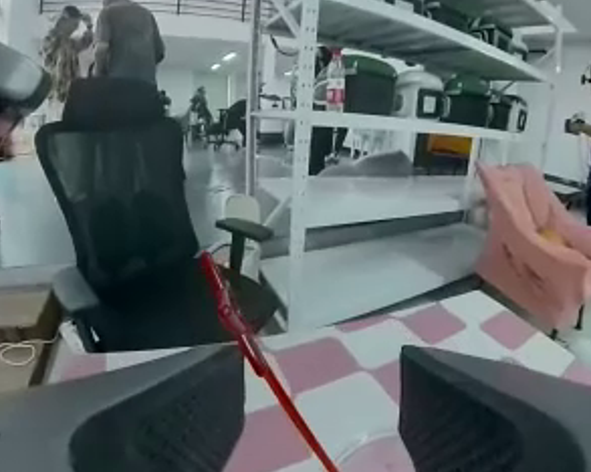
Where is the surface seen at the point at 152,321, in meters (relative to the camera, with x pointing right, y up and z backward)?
(-0.431, -0.264, -0.877)

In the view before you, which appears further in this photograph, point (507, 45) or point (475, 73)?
point (475, 73)

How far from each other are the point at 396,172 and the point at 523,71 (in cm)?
106.6

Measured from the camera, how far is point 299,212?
107.0 centimetres

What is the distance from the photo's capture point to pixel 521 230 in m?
1.15

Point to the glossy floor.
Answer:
[19, 228]

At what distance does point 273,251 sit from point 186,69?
6141mm

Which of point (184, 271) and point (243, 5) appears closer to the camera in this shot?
point (184, 271)

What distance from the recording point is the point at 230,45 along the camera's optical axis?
614.5cm

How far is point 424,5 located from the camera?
1183mm

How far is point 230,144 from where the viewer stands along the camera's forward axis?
19.424ft

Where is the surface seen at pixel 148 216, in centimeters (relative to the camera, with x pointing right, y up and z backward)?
(-53.5, 6.2, -105.3)

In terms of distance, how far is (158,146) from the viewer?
1050 millimetres

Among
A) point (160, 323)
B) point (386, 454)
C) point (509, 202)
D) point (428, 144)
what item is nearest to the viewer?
point (386, 454)

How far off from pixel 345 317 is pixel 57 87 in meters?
2.63

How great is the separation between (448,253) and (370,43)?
147.3 centimetres

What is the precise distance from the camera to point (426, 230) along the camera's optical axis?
2.36m

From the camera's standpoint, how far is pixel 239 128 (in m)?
5.65
